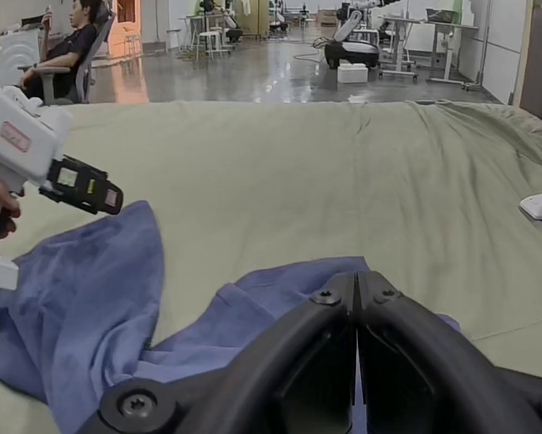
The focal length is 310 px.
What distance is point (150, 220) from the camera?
0.440 meters

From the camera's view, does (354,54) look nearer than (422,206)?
No

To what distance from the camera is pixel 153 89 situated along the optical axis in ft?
11.711

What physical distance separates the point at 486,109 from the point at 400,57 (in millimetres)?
3104

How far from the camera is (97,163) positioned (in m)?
0.620

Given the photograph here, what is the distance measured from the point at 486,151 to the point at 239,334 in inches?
22.25

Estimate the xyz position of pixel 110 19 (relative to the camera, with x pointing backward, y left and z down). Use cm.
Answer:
(-155.2, 108.3, -108.8)

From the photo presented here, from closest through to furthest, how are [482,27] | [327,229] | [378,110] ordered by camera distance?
[327,229]
[378,110]
[482,27]

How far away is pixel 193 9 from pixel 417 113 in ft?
22.548

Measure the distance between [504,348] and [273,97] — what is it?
9.613ft

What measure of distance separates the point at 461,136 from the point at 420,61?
456.5cm

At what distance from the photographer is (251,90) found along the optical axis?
3126 mm

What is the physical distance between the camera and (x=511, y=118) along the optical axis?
66.4 cm

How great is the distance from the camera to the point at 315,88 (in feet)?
9.800

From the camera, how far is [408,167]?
511 mm

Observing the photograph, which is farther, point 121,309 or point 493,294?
point 121,309

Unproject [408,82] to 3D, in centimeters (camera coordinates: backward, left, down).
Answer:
(-302.8, -151.5, -148.9)

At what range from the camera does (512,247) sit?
1.038 feet

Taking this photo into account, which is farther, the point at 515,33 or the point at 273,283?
the point at 515,33

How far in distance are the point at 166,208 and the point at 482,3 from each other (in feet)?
11.982

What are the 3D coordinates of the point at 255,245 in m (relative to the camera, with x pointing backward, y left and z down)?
(-0.394, 0.020, 0.036)

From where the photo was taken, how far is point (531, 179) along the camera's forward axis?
41.2cm

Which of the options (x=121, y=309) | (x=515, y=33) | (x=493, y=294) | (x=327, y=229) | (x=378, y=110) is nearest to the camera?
(x=493, y=294)
